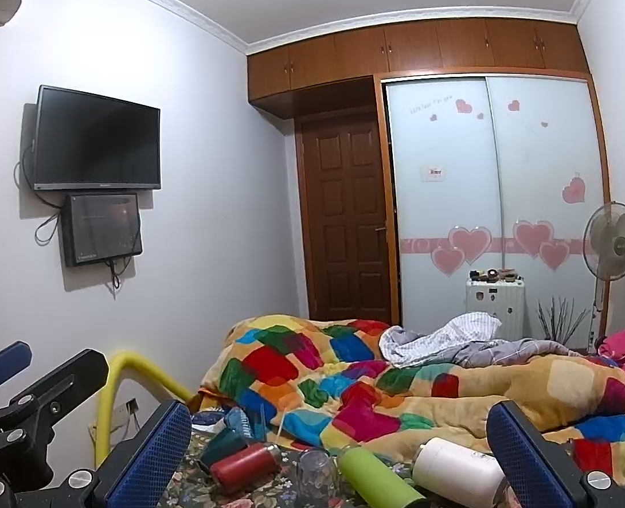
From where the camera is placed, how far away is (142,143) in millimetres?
1557

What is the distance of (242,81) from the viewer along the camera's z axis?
256.7 cm

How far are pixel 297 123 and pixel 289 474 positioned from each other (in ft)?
10.274

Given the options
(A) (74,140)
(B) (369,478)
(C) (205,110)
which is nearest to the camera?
(B) (369,478)

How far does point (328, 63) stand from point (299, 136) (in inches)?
36.27

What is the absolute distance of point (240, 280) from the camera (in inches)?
97.06

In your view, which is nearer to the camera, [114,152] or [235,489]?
[235,489]

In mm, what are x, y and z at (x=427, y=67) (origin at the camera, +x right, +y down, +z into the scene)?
(755, -1314, 2122)

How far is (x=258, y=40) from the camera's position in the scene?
2.516 metres

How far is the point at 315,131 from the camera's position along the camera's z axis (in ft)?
10.370

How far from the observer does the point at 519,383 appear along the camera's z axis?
72.4 centimetres

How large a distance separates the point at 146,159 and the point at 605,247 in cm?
236.0

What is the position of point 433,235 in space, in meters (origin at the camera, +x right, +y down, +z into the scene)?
(0.799, -0.138, 2.266)

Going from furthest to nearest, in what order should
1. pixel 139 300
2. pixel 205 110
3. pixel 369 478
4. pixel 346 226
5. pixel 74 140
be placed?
pixel 346 226 > pixel 205 110 > pixel 139 300 > pixel 74 140 > pixel 369 478

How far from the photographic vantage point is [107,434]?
1.189 meters

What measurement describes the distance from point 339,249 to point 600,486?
10.220 feet

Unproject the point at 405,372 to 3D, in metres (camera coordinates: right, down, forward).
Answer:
(0.284, 0.359, 1.012)

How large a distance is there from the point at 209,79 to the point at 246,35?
588mm

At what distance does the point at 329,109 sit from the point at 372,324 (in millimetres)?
2280

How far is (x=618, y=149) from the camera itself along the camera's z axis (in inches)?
59.92

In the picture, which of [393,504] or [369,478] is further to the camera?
[369,478]

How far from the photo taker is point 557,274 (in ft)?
6.287

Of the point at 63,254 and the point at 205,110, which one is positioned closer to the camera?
the point at 63,254
